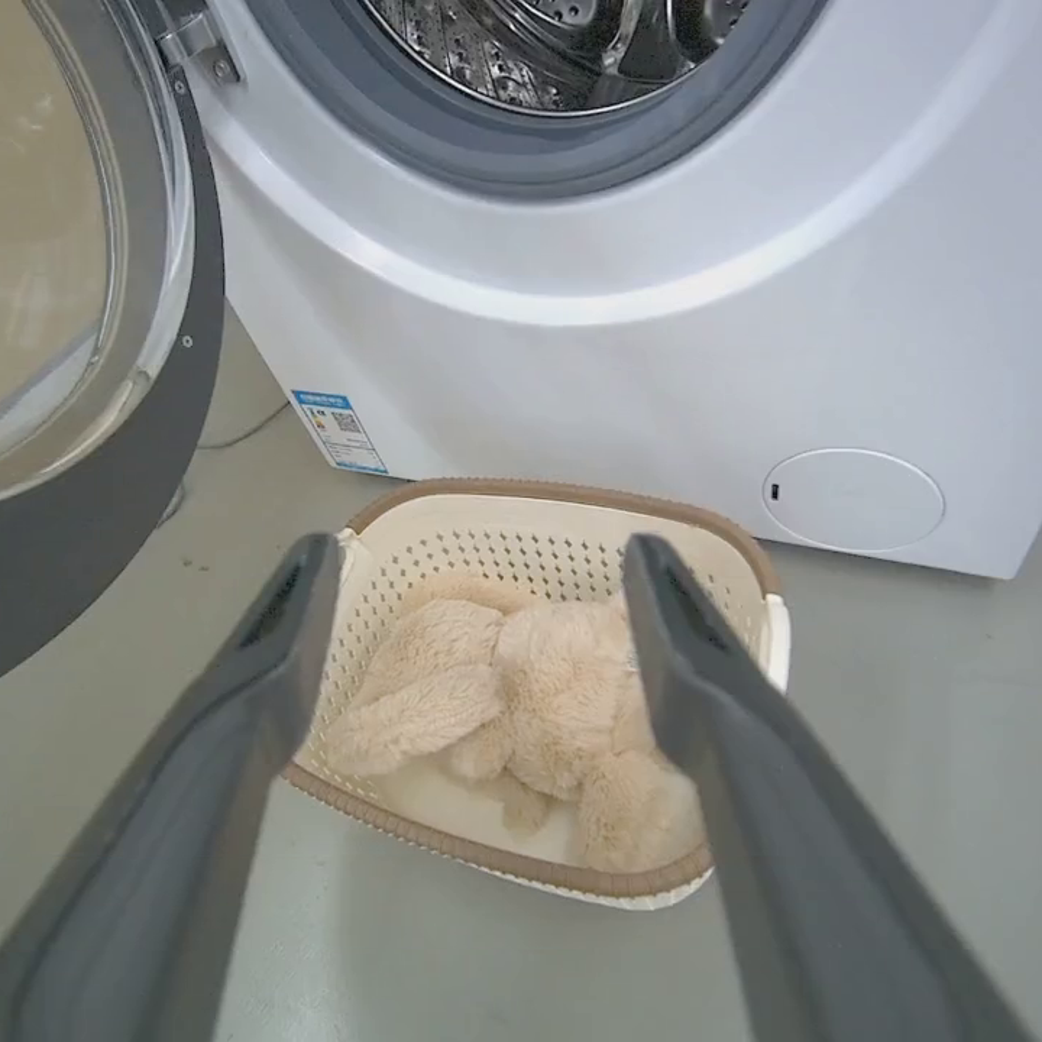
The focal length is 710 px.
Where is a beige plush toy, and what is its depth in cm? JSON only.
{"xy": [500, 682], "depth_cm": 44.1}
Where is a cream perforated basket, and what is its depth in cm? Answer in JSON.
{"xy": [524, 533], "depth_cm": 52.9}
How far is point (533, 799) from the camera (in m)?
0.463
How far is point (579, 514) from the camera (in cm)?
49.2
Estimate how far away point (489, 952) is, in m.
0.453
